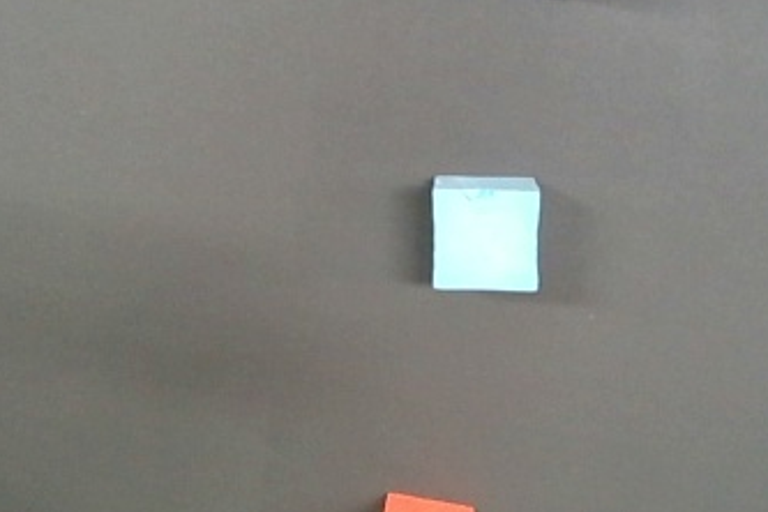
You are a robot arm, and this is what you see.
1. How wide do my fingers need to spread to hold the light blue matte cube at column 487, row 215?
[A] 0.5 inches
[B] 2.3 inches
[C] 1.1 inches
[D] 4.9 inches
[B] 2.3 inches
